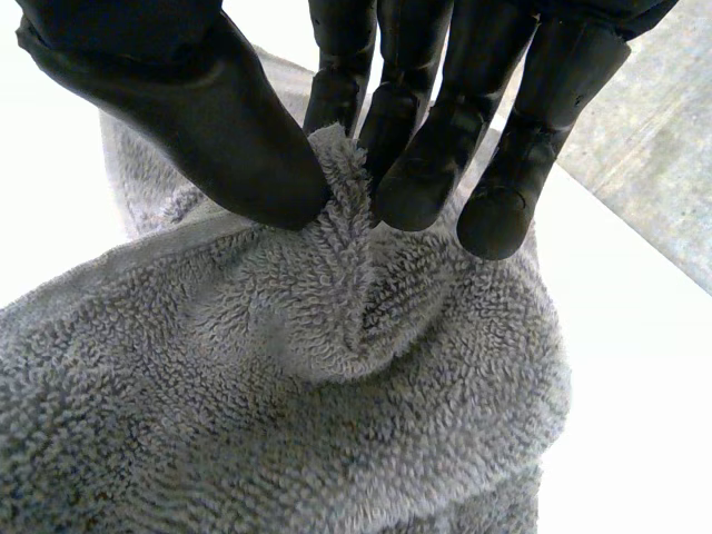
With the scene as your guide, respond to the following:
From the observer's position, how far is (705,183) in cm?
55.9

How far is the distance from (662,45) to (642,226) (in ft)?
0.79

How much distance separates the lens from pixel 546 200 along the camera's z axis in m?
0.57

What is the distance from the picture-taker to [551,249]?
0.49m

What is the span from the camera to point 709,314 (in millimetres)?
518

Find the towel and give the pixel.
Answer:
(334, 323)

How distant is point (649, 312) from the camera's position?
470 millimetres

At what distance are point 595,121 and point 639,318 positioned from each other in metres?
0.34

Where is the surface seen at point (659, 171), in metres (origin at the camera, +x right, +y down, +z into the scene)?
(0.421, -0.125, 0.595)

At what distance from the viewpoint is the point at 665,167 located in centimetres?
58.9

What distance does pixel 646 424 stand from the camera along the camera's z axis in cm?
35.2

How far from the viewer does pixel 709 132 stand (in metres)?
0.55

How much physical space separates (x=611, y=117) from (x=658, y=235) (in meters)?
0.18

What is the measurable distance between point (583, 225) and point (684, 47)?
268 millimetres

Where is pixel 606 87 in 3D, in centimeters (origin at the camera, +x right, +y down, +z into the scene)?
(37.1, -25.6, 63.2)
